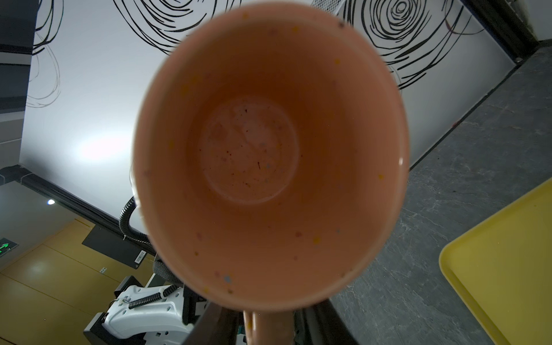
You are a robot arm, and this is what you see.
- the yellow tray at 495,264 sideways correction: 31.0 cm to the right
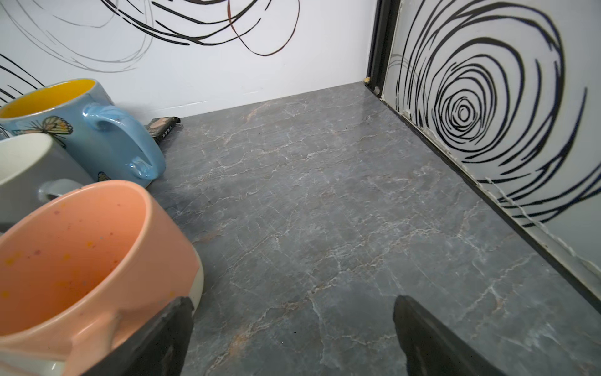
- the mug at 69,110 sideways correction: 19.9 cm to the left
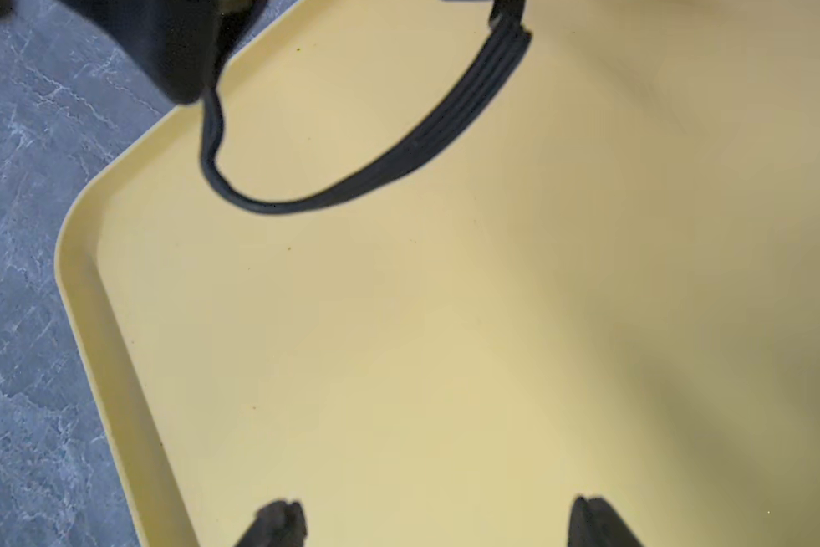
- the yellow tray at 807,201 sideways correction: 11.9 cm to the right
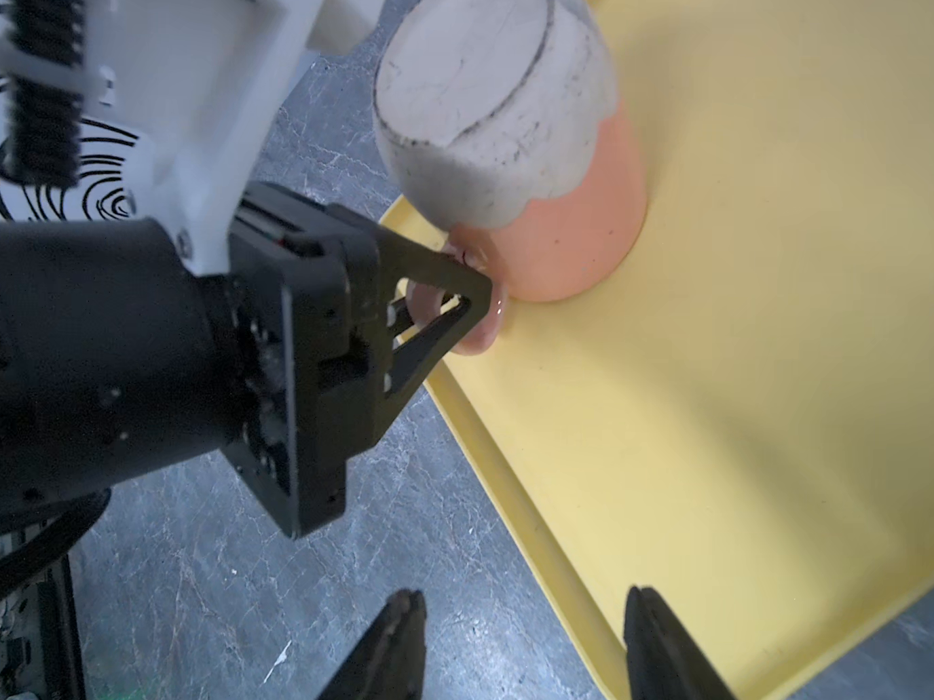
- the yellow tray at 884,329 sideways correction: 12.8 cm to the right
